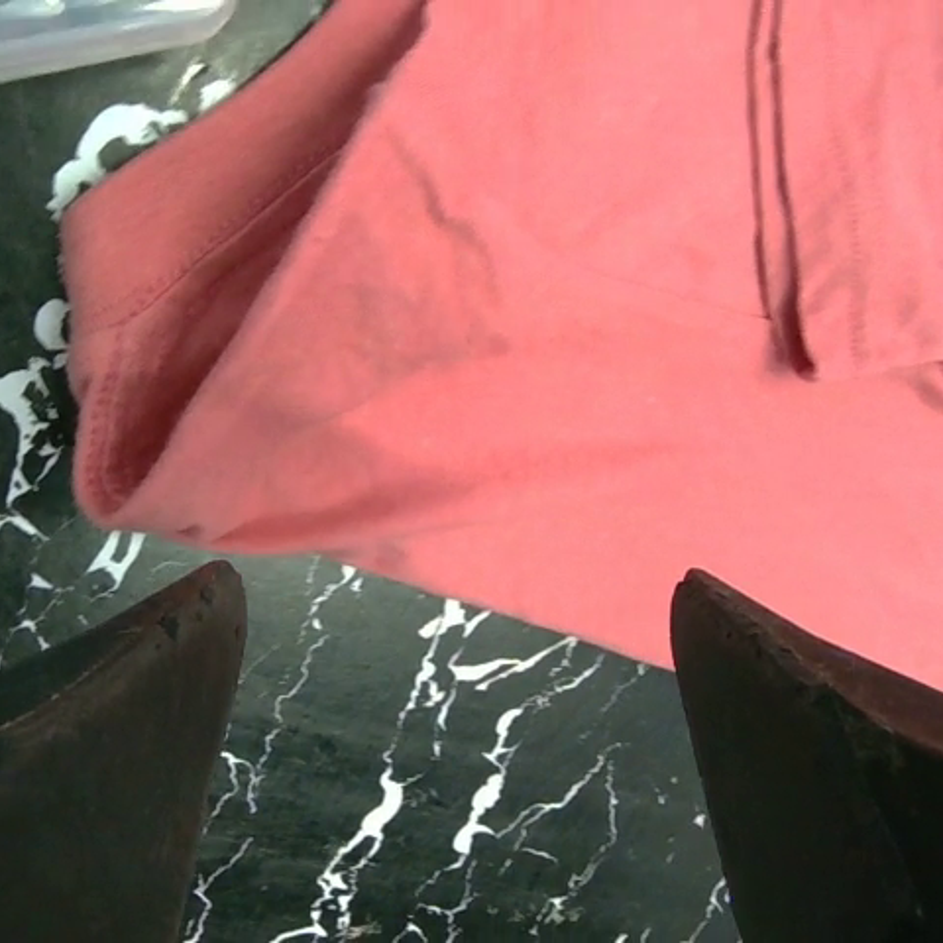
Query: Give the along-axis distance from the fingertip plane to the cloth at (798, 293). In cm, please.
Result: ~10.4 cm
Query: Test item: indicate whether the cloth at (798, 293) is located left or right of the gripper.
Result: right
